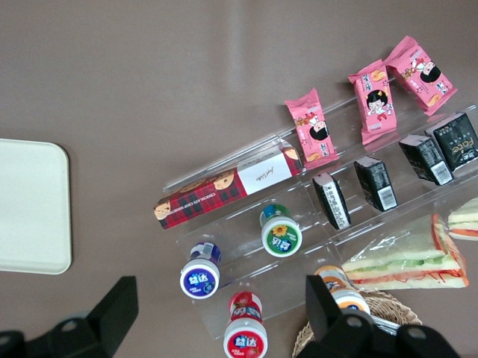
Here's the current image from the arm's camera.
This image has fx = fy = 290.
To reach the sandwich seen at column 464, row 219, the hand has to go right.
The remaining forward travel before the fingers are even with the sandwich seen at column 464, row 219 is 22.6 centimeters.
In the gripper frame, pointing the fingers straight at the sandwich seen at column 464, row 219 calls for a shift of 30.5 centimeters right and 3.0 centimeters down.
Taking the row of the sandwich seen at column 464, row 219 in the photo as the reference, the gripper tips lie below it.
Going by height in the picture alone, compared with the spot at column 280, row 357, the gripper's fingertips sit higher.
